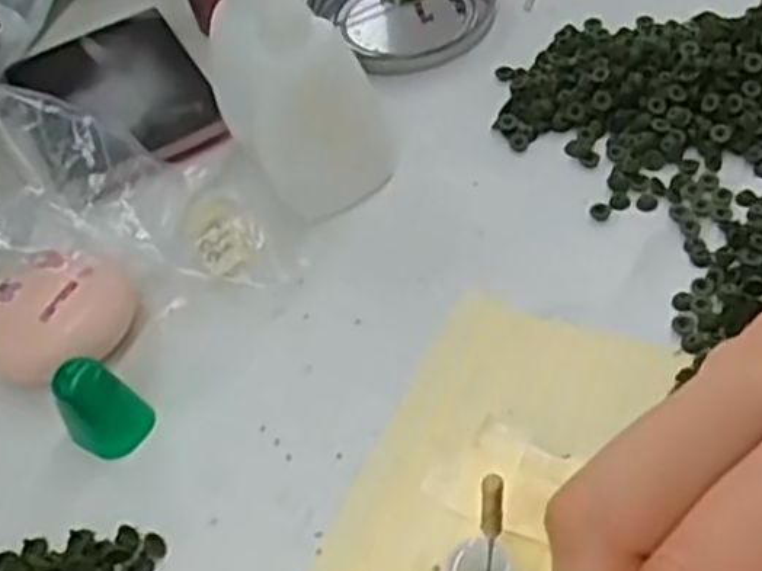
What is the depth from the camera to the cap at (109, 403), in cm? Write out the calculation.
Opposite edges: (55, 372), (140, 446)
Real size parallel to the image plane ≈ 3.3 cm
Size in pixels = sqrt((140 - 55)^2 + (446 - 372)^2) = 113 px
Focal length ≈ 970 px
Distance = focal length * real size / size in pixels = 970 * 3.3 / 113 = 28.3 cm
